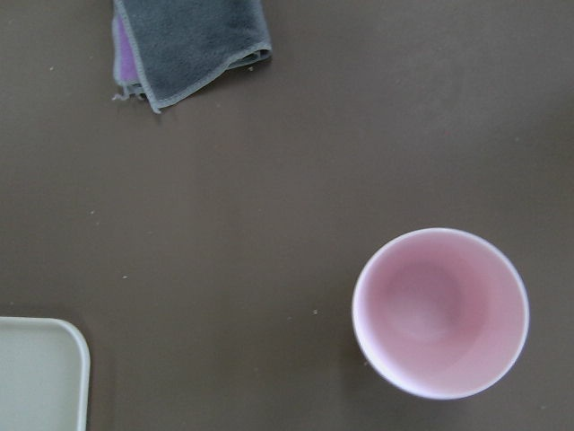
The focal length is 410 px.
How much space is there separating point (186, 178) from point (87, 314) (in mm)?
134

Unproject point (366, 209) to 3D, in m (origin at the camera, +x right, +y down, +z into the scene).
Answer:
(0.054, -0.003, 0.287)

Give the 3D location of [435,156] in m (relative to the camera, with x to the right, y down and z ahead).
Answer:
(0.099, -0.039, 0.280)

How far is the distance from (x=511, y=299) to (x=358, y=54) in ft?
0.65

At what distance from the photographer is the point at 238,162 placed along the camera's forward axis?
0.31 m

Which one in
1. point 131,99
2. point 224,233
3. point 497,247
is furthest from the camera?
point 131,99

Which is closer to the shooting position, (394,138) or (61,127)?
(394,138)

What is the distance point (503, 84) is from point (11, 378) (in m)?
0.43

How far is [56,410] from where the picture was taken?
322mm

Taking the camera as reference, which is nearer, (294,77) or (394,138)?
(394,138)

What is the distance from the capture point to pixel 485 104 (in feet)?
0.91

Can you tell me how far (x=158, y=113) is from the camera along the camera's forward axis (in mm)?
335

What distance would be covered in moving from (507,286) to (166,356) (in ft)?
0.77

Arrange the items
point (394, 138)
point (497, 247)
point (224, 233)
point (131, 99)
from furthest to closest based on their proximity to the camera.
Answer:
1. point (131, 99)
2. point (224, 233)
3. point (394, 138)
4. point (497, 247)

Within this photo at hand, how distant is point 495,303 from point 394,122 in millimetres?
137

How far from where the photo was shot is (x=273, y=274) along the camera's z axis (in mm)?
296

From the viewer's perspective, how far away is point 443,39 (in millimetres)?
289

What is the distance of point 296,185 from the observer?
0.30 m

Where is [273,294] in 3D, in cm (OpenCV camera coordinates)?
(-1.0, 5.7, 29.4)

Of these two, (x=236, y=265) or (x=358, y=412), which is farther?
(x=236, y=265)

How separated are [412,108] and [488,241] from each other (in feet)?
0.34

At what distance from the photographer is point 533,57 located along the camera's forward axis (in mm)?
273

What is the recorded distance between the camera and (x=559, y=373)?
248mm
